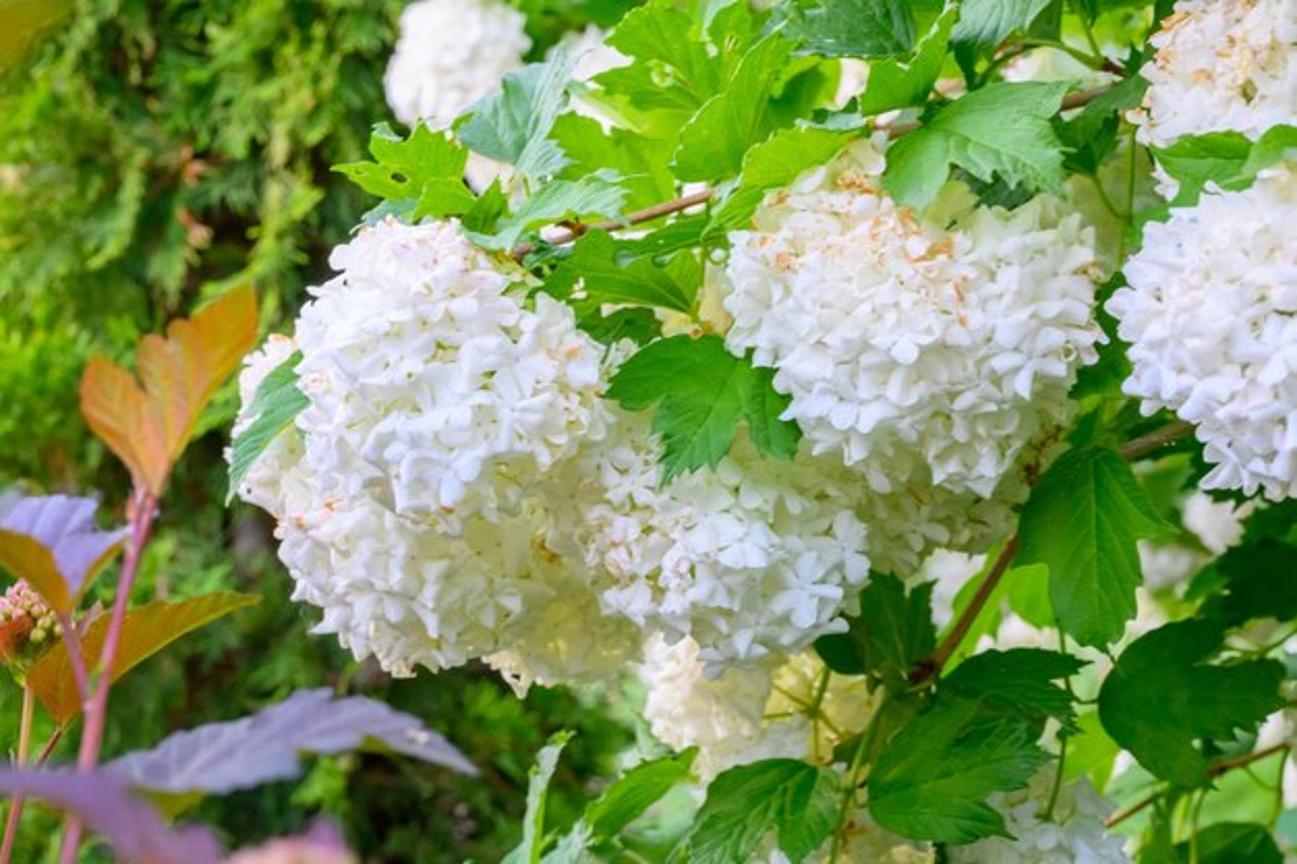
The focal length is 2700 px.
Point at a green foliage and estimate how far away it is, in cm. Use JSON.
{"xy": [1088, 541], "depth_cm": 63.4}
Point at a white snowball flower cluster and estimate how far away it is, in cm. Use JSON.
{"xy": [436, 463], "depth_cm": 58.3}
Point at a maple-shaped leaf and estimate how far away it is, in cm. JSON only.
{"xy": [166, 386], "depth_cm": 43.9}
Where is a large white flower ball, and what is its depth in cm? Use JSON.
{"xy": [912, 326], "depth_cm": 58.6}
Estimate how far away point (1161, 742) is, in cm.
69.9
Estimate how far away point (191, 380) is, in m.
0.438
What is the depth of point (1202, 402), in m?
0.561
